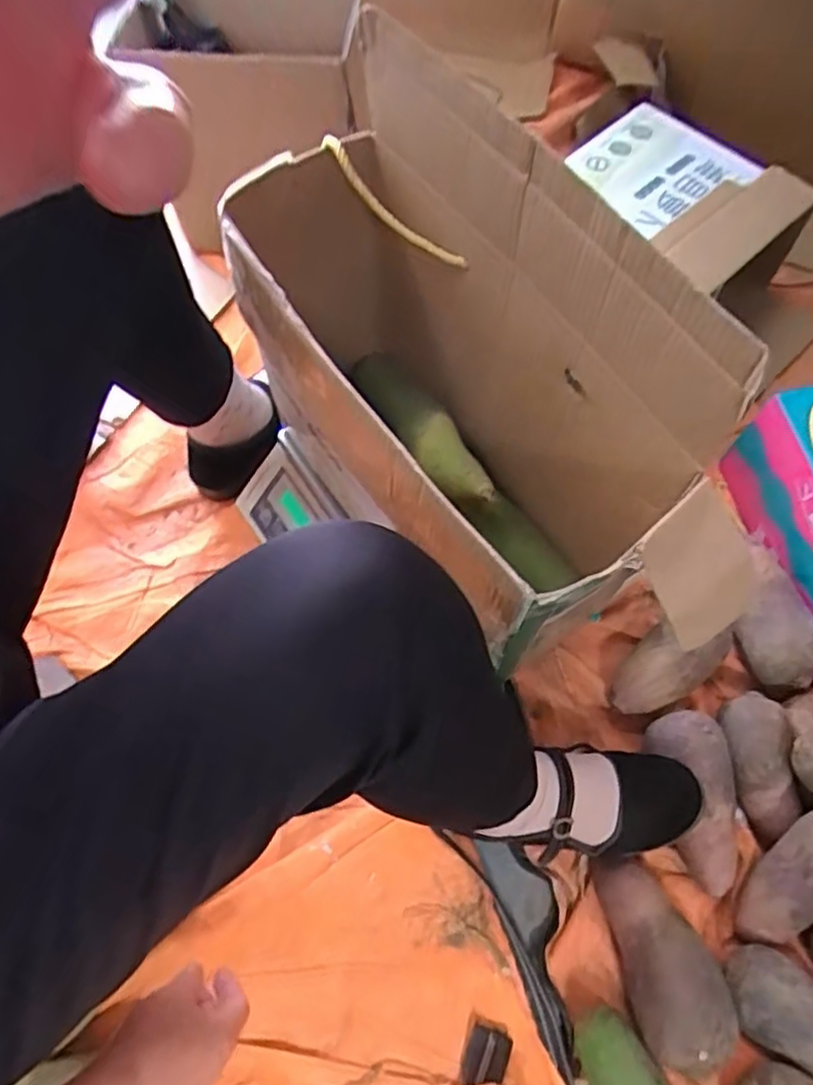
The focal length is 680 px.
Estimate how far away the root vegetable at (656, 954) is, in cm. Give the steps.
Edges: (627, 858), (705, 1077)
Actual size ≈ 20.0 cm
Size in the image = √((705 − 627)² + (1077 − 858)²) = 232 px
Distance = focal length × actual size / size in the image = 680 × 20.0 / 232 = 58.6 cm
